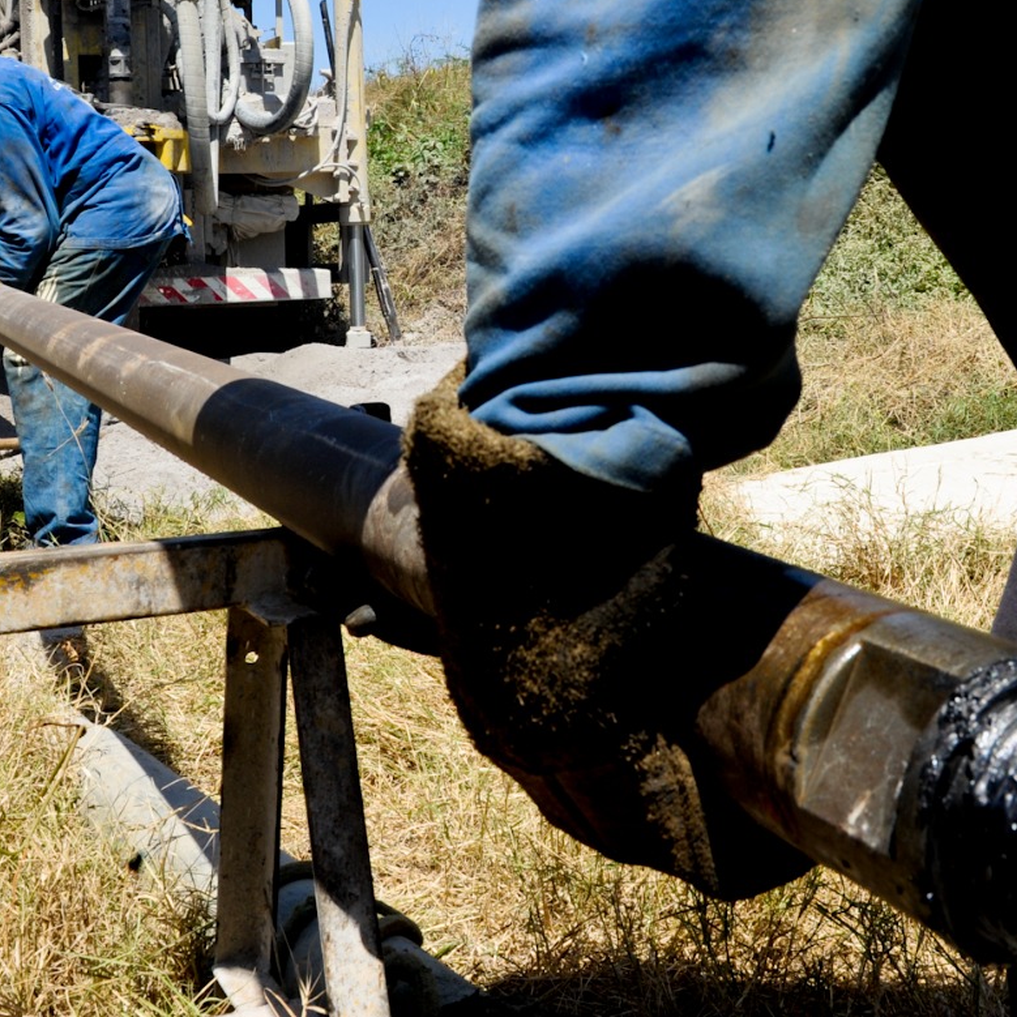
(1) Out of the rusty steel pipe near (x=811, y=714) and the steel support stand near (x=250, y=807), which is closer in? Use a full sentence.
Solution: Looking at the rusty steel pipe near (x=811, y=714) and the steel support stand near (x=250, y=807), what sits nearer the lens is the rusty steel pipe.
(2) What is the distance between the camera and the surface at (x=534, y=131)? No need to be exact. Use a full sentence.
Solution: The estimated depth of the surface at (x=534, y=131) from the camera is 2.3m.
(3) How far is the surface at (x=115, y=584) from me, looking through this camera? No need to be exact. Use a full sentence.
Solution: Measured from the camera, the surface at (x=115, y=584) is 3.0m away.
(4) Next, the distance between the rusty steel pipe near (x=811, y=714) and the steel support stand near (x=250, y=807). No need to be exact. Use a full sentence.
Solution: From the rusty steel pipe near (x=811, y=714) to the steel support stand near (x=250, y=807) it is 1.2m.
(5) Camera-to-surface at (x=683, y=688) range? No need to be exact. Use a full sentence.
Solution: The range from the camera to the surface at (x=683, y=688) is 2.3m.
(6) How much is the distance from the surface at (x=683, y=688) to the surface at (x=661, y=278)? No need to be exact. Tell me briefly.
Solution: Straight-line distance, the surface at (x=683, y=688) to the surface at (x=661, y=278): 0.4m.
